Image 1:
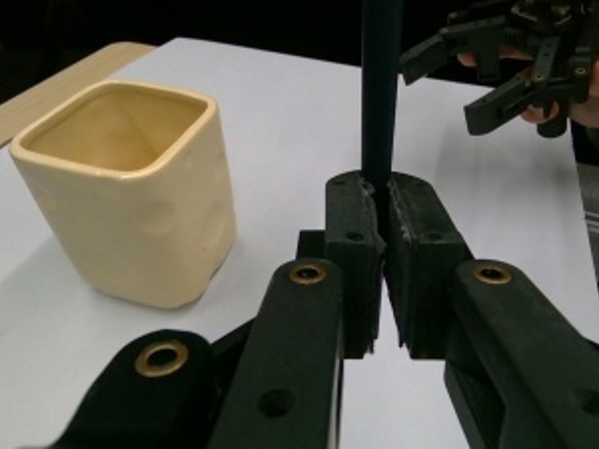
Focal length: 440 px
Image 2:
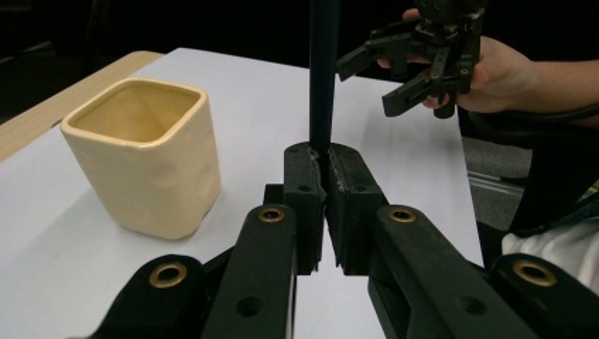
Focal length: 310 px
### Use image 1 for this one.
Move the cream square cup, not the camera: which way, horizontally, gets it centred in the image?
Right

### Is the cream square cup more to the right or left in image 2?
Left

